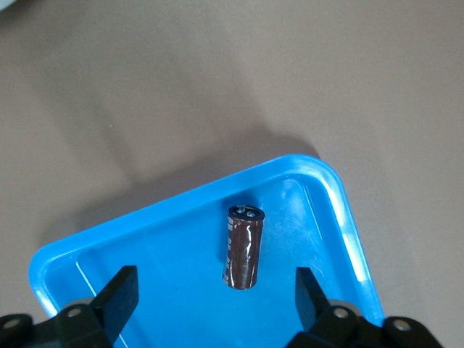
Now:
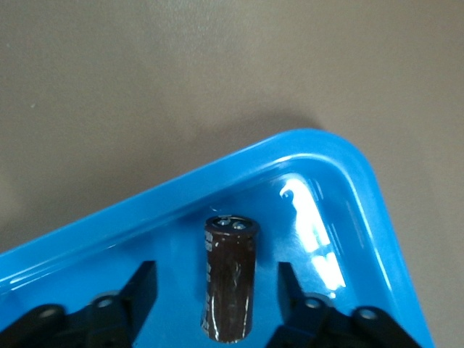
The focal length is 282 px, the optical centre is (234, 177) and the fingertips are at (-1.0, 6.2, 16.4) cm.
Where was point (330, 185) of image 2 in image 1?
[313, 189]
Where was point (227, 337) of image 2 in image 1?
[239, 286]
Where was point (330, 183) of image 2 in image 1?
[313, 188]
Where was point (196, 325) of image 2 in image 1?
[219, 277]
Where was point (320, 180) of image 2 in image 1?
[307, 185]
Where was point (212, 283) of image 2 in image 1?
[231, 251]
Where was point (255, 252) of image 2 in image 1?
[261, 232]
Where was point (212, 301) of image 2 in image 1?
[231, 263]
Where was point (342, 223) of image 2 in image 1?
[321, 213]
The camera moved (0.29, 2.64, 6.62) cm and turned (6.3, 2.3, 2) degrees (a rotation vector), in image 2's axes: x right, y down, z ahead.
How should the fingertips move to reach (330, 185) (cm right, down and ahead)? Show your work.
Match in image 1: (313, 189)
Lens distortion: small
Without the rotation = (313, 189) rotated by (-6.3, -2.3, -2) degrees = (303, 217)
Parallax in y = 217 − 185 = 32 px
Pixels from centre = 217 − 177 = 40 px
Depth = (focal length × move down − pixels from centre × move ahead) ÷ parallax = (282 × 2.64 − 40 × 6.62) ÷ 32 = (744.48 − 264.8) ÷ 32 = 479.68 ÷ 32 = 15.0 cm
Right of the camera = (x − centre x) × depth ÷ focal length = (330 − 234) × 15.0 ÷ 282 = 5.1 cm
Down from the camera = (y − centre y) × depth ÷ focal length = (185 − 177) × 15.0 ÷ 282 = 0.4 cm
From the fingertips = (right, down, depth) − fingertips = (5.1, 0.4, 15.0) − (-1.0, 6.2, 16.4) = (6.1, -5.8, -1.4) cm
Would closing now pinch that exact spot? no
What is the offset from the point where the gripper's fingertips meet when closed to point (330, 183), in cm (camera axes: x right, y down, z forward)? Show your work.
Match in image 1: (313, 188)
Lens distortion: small
Without the rotation = (313, 188) rotated by (-6.3, -2.3, -2) degrees = (302, 216)
Parallax in y = 216 − 183 = 33 px
Pixels from centre = 216 − 177 = 39 px
Depth = (focal length × move down − pixels from centre × move ahead) ÷ parallax = (282 × 2.64 − 39 × 6.62) ÷ 33 = (744.48 − 258.18) ÷ 33 = 486.3 ÷ 33 = 14.7 cm
Right of the camera = (x − centre x) × depth ÷ focal length = (330 − 234) × 14.7 ÷ 282 = 5.0 cm
Down from the camera = (y − centre y) × depth ÷ focal length = (183 − 177) × 14.7 ÷ 282 = 0.3 cm
From the fingertips = (right, down, depth) − fingertips = (5.0, 0.3, 14.7) − (-1.0, 6.2, 16.4) = (6.0, -5.9, -1.7) cm
Would closing now pinch that exact spot? no
